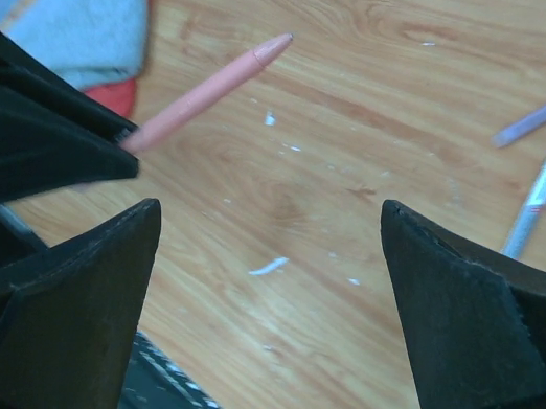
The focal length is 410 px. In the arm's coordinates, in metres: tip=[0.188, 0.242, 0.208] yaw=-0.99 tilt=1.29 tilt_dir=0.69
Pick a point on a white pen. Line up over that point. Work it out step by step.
White pen: at (544, 184)
Going straight down, the gripper lands at: (350, 273)
Gap right in the picture ≈ 0.145 m
Gap up in the picture ≈ 0.055 m
Picture right, in the arm's axes = (cos(yaw), sin(yaw)) = (cos(-0.99), sin(-0.99)) = (0.549, -0.836)
Picture up, in the arm's axes = (-sin(yaw), cos(yaw)) = (0.836, 0.549)
Move = gap right · picture right + gap up · picture up = 0.145 · (0.549, -0.836) + 0.055 · (0.836, 0.549) = (0.126, -0.091) m
Goal = tip + move = (0.188, 0.242) + (0.126, -0.091) = (0.314, 0.151) m
Distance to move = √(0.126² + (-0.091)²) = 0.155 m
Lined up before moving (within 0.02 m)? 0.155 ≥ 0.02, so no
